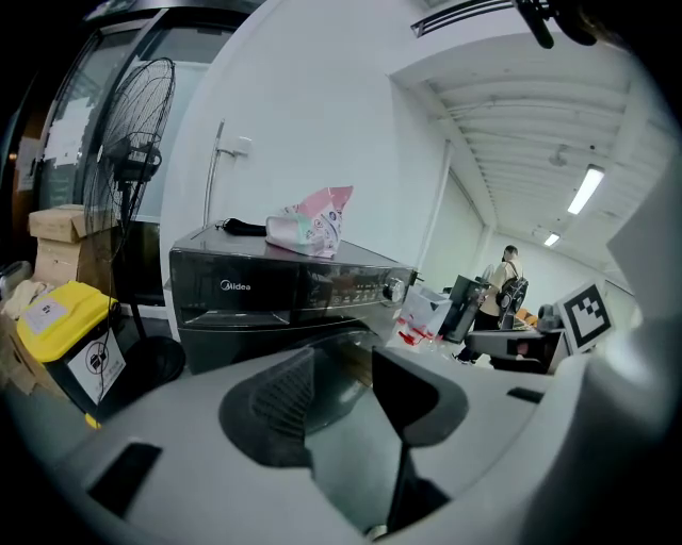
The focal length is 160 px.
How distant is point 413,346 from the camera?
88.1 centimetres

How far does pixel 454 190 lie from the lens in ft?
7.169

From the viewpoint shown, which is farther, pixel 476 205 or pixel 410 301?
pixel 476 205

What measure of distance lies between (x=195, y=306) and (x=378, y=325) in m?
0.454

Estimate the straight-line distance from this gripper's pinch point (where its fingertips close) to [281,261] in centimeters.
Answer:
18.7

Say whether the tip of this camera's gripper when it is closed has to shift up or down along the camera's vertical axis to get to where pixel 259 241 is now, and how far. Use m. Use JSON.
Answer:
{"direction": "up", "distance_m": 0.122}

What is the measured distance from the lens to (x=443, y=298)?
5.176ft

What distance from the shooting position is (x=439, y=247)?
2359 millimetres

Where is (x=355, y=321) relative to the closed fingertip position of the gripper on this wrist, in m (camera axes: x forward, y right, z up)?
(0.284, 0.029, -0.073)

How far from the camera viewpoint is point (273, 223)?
279 mm

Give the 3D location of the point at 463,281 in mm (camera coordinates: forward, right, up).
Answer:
(2164, 1911, -146)

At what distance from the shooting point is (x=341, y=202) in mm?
416

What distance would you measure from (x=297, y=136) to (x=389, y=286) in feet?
3.252

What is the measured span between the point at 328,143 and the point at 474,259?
5042 millimetres

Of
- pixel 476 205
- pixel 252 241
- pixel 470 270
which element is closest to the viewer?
pixel 252 241

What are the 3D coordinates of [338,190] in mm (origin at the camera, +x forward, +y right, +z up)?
(378, -6, 207)

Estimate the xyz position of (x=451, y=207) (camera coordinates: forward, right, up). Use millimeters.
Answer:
(2250, 1826, 1082)

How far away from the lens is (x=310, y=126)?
775 mm

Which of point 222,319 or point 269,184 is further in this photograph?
point 269,184

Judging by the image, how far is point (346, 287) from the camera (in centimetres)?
33.7

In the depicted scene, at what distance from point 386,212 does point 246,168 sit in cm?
110.9

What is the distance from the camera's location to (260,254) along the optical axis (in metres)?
0.239

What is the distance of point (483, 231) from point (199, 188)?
5.959 meters

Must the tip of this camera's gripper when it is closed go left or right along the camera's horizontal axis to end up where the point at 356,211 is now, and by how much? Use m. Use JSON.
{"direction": "right", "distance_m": 0.111}

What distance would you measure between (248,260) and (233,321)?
115mm

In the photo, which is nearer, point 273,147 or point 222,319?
point 222,319

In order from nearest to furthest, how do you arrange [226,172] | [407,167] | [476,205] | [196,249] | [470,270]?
[196,249], [226,172], [407,167], [476,205], [470,270]
